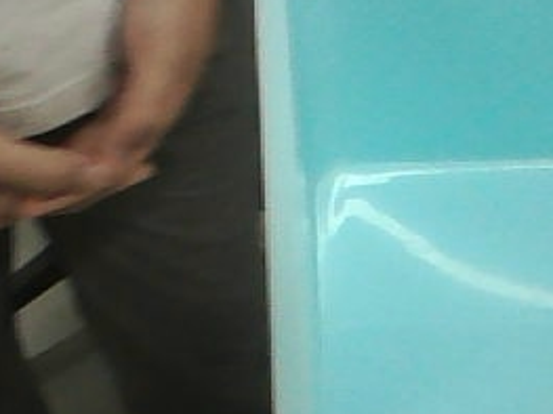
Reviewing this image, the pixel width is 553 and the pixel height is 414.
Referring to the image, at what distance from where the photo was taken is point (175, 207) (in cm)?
67.3

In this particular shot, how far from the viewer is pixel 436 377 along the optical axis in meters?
0.223

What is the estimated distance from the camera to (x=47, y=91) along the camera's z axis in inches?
20.16

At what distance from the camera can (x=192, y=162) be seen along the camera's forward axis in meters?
0.651

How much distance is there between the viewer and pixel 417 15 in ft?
0.747

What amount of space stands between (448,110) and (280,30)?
10.0cm

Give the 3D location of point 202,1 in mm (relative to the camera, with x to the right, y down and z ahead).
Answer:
(-37, -104, 537)

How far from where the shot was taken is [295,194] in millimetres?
126

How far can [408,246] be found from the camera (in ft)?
0.767

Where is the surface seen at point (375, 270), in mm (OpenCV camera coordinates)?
(22, 14, 233)

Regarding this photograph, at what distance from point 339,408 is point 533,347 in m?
0.043

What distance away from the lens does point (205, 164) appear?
2.164 feet

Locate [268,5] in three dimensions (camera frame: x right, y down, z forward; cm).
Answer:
(-0.1, -2.7, 14.4)

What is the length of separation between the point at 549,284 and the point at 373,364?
0.042m

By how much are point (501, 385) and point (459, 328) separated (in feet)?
0.049

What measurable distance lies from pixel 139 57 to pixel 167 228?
18.2 cm

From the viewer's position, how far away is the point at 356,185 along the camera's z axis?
24.1 cm
